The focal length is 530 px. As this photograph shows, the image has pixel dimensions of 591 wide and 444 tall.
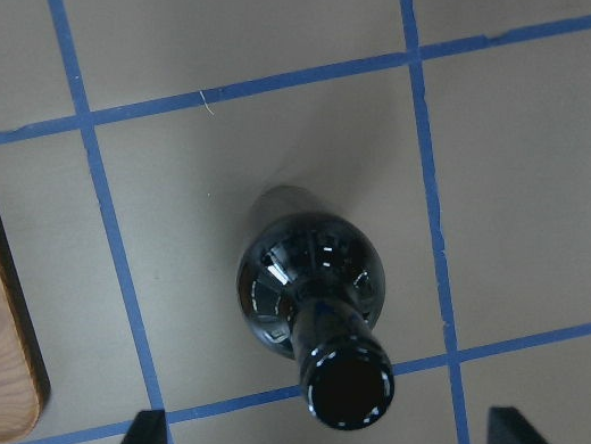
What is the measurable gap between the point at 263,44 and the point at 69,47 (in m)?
0.135

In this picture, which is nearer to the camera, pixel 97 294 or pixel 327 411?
pixel 327 411

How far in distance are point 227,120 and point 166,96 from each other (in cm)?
4.7

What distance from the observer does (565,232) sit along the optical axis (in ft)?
1.375

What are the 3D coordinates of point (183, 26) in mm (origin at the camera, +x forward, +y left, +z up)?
(370, 79, 137)

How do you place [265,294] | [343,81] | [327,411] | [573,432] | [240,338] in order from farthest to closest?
[573,432] > [240,338] > [343,81] > [265,294] > [327,411]

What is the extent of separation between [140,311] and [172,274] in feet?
0.126

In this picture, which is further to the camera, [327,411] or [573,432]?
[573,432]

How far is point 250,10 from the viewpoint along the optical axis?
37.2cm

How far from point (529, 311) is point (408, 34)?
23.8 cm

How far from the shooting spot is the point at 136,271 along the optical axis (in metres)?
0.397

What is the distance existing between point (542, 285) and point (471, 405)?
4.56 inches

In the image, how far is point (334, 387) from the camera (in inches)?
6.35

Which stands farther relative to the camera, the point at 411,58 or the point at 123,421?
the point at 123,421

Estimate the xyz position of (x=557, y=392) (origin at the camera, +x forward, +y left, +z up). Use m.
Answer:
(0.443, -0.220, -0.143)

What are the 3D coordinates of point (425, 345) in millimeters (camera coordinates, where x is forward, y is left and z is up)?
(427, -105, -100)

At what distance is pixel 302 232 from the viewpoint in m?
0.240

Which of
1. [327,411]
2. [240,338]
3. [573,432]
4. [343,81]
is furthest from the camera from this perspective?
[573,432]

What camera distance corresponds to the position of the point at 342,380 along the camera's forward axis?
16.1 cm

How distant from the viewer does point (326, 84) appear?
38.4 centimetres

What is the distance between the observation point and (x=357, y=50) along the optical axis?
1.254 feet

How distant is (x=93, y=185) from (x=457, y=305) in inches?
11.65

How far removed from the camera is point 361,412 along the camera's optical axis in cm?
16.3
